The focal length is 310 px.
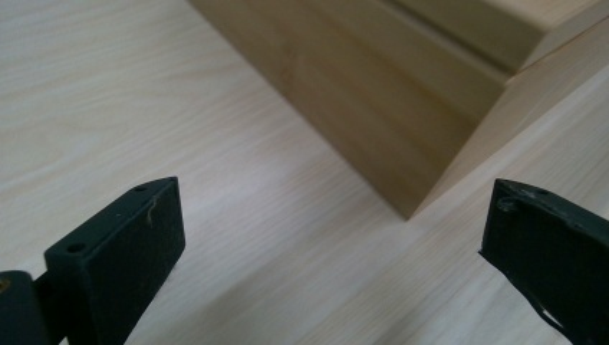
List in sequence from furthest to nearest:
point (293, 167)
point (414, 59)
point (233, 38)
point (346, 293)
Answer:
point (233, 38) > point (293, 167) > point (346, 293) > point (414, 59)

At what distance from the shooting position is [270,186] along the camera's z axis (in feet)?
0.461

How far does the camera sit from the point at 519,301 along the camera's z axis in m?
0.117

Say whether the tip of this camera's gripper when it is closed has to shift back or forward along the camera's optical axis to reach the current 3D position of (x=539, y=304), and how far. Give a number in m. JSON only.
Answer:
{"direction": "back", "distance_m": 0.042}

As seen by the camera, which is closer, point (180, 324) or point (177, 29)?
point (180, 324)

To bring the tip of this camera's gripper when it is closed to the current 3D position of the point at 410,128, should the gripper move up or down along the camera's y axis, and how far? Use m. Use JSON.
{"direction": "up", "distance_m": 0.023}

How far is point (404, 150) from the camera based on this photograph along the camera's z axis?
0.114 meters

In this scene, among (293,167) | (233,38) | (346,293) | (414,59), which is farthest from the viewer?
(233,38)

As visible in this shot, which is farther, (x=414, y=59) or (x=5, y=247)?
(x=5, y=247)

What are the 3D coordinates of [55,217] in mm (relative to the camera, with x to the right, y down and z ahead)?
(-102, 18, 126)

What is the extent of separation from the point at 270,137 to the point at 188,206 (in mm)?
52

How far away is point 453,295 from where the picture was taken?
11.7 centimetres

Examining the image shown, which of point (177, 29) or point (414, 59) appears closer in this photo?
point (414, 59)

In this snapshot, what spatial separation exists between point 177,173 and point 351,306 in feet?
0.308

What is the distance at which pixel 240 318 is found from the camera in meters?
0.109

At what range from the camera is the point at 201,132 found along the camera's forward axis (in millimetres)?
156

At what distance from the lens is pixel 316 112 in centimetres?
15.3

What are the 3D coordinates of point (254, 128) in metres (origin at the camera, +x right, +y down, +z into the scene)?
(-0.025, -0.023, 0.160)

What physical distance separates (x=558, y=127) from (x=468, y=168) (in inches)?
3.23

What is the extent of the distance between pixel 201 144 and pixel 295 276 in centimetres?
7.8

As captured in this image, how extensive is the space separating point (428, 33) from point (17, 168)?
175mm

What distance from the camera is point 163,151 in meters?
0.148

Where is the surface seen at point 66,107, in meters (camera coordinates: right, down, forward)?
(-0.124, -0.034, 0.161)

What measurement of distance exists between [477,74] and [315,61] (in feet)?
0.234

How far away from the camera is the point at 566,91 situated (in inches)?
6.52

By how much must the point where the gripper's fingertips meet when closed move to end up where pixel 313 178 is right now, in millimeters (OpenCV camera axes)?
(-5, -5, 31)

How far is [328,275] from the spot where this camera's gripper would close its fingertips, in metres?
0.032
